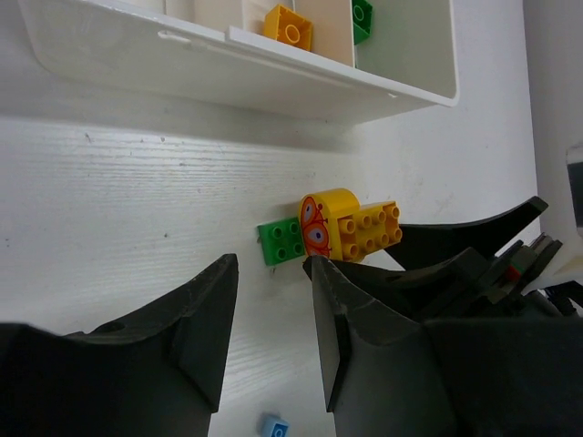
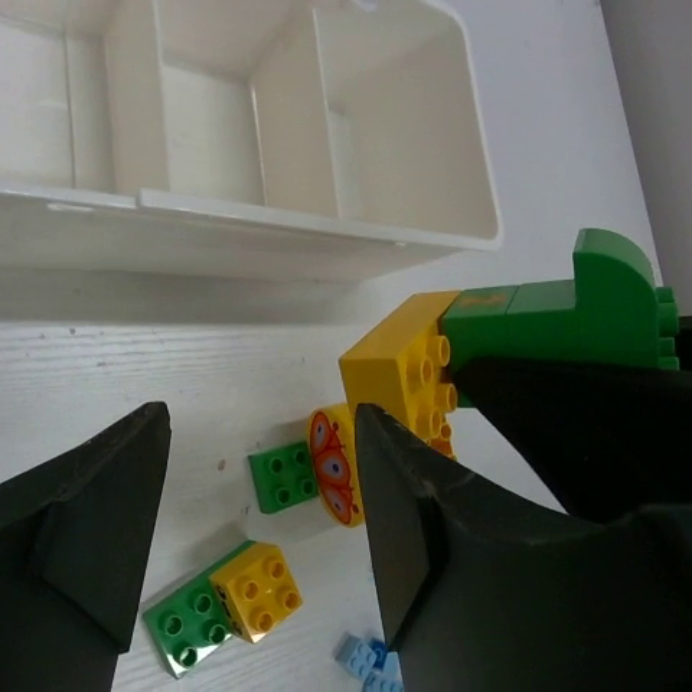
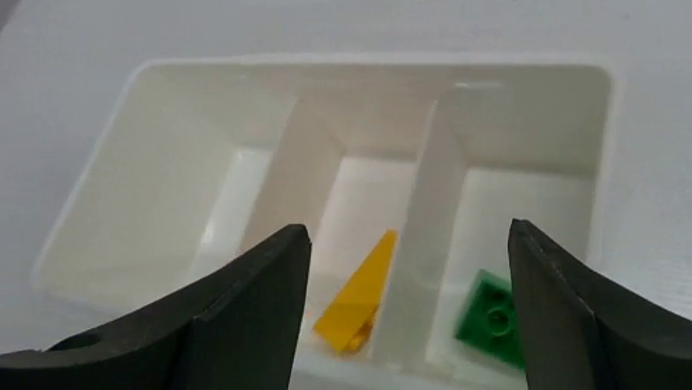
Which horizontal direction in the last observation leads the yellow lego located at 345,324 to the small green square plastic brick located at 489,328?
right
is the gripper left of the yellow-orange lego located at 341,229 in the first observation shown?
yes
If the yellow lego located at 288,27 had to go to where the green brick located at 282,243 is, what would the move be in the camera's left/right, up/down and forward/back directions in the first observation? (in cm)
left 0.4; down 16.0; forward 0.3
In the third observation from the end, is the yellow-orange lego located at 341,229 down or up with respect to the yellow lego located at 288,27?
down
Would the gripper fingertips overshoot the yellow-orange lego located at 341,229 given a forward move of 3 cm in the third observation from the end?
no
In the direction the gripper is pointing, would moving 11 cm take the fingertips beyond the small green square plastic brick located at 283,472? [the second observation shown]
yes
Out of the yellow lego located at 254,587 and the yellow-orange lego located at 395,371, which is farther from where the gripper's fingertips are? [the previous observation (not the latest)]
yellow lego
